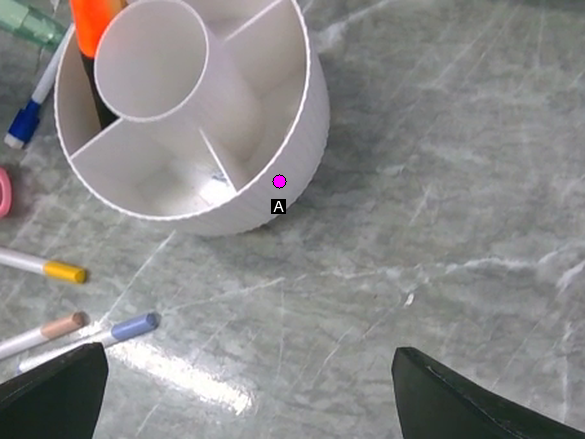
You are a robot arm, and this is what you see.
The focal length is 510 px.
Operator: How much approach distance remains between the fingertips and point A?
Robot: 5.4 inches
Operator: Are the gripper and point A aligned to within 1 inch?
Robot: no
